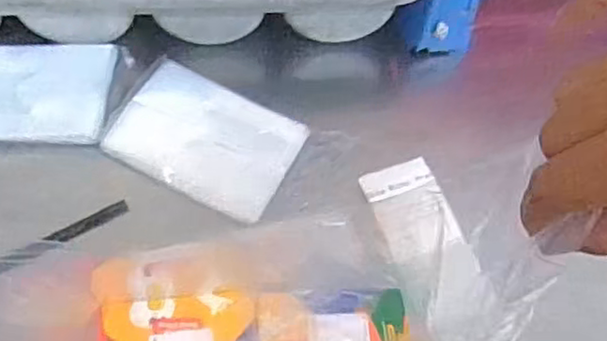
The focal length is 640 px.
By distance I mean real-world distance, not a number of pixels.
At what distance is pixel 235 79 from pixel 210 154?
0.11 meters

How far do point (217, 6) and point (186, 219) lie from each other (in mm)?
184

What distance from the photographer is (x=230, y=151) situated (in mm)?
562

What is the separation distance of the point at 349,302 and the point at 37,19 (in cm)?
36.5

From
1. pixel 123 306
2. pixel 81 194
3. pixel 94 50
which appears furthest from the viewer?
pixel 94 50

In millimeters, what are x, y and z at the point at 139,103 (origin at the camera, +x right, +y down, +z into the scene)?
(-145, -59, 568)

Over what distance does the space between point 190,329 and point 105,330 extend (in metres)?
0.05

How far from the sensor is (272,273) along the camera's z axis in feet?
1.45

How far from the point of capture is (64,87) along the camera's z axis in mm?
568

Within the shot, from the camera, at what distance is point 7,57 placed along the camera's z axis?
0.58 metres

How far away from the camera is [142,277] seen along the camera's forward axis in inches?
16.82

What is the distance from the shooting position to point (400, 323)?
1.394ft

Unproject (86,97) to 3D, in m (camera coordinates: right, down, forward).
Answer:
(-0.192, -0.065, 0.566)

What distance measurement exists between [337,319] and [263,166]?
17.7 centimetres

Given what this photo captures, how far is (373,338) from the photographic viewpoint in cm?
41.7

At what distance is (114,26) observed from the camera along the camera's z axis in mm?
570

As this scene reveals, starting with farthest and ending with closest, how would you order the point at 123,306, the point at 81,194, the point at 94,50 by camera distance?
the point at 94,50 > the point at 81,194 > the point at 123,306

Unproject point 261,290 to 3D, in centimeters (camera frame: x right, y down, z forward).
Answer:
(-2.8, 8.0, 43.2)

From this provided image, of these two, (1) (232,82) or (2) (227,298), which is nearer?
(2) (227,298)

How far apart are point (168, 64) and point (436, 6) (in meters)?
0.25

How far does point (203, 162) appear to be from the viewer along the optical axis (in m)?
0.56

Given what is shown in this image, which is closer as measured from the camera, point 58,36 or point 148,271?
point 148,271

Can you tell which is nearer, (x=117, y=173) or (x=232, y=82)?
(x=117, y=173)
